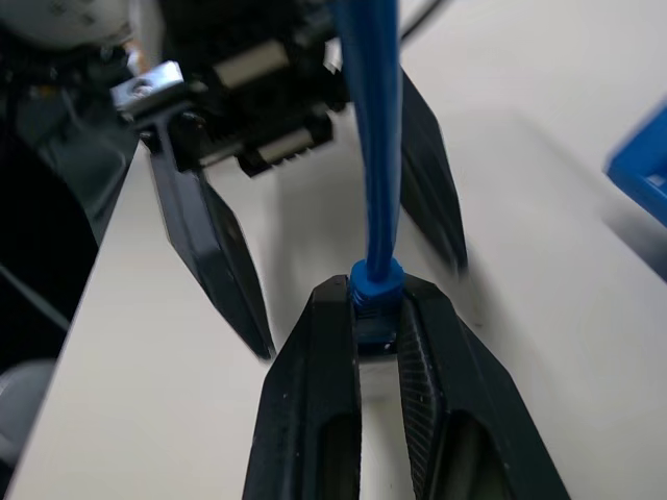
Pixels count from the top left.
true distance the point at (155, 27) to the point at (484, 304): 13.7 cm
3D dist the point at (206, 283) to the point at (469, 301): 9.5 cm
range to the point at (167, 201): 11.1 cm
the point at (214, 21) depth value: 11.0 cm
